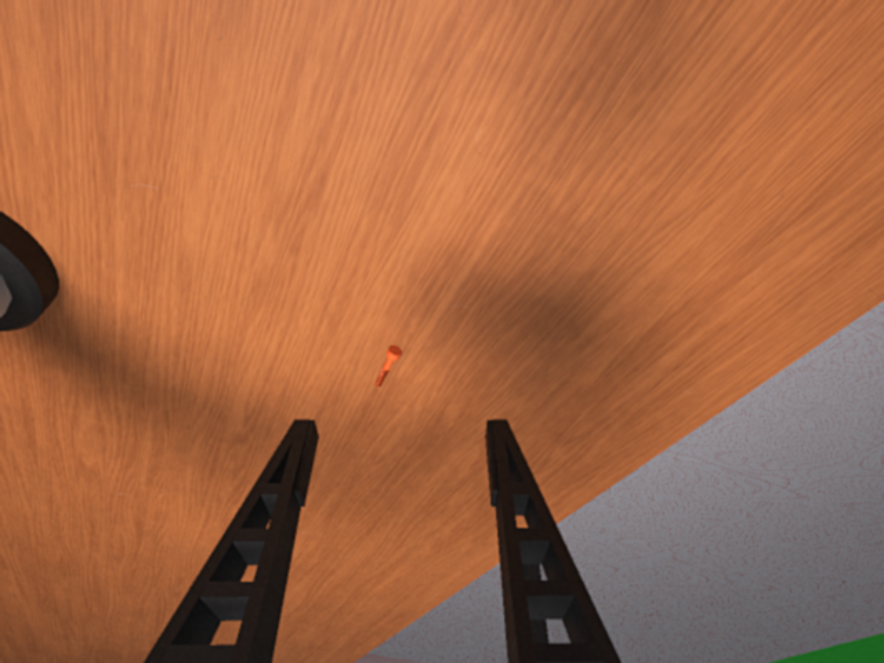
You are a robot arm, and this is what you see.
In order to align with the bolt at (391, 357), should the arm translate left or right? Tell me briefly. For the bolt at (391, 357), it's left.
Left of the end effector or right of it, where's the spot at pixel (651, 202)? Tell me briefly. From what I can see, right.
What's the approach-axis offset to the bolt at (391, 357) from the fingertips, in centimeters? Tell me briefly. 13.7 centimetres ahead.
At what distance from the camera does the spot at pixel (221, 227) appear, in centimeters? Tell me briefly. Around 26.6 centimetres.
